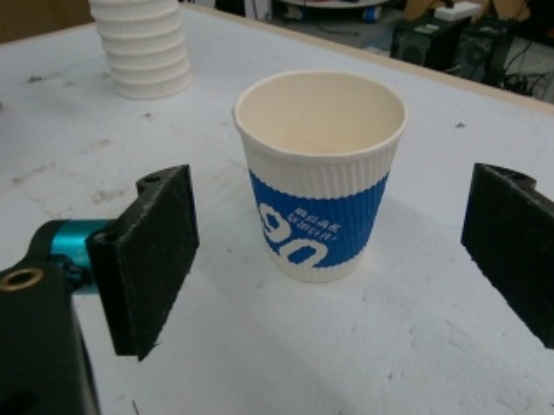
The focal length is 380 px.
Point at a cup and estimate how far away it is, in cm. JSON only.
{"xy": [320, 118], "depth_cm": 20.2}
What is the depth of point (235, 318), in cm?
19.0
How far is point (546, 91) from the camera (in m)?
1.531
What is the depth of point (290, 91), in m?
0.192
